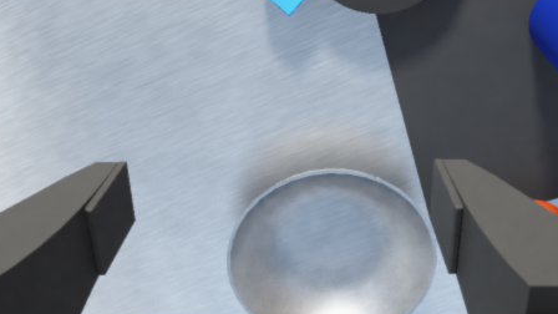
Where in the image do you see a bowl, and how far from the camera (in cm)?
(331, 249), 53.3 cm

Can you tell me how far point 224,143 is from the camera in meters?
0.496

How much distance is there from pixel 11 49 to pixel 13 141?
3.19 inches

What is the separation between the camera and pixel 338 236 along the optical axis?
0.526 metres

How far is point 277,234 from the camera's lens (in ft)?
1.727

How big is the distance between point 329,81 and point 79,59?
20.2 cm

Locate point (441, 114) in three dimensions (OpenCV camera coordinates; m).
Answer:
(0.137, -0.036, 0.476)

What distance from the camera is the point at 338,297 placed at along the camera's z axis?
54.3 centimetres

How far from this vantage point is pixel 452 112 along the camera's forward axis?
475mm

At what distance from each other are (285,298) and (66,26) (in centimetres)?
30.1

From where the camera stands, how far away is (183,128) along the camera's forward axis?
491mm

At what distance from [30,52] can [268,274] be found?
10.85 inches

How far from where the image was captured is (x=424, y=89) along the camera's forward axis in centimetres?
46.7

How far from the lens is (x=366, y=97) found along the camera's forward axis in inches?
18.66

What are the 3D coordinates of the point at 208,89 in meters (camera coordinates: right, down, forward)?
(-0.058, -0.056, 0.475)
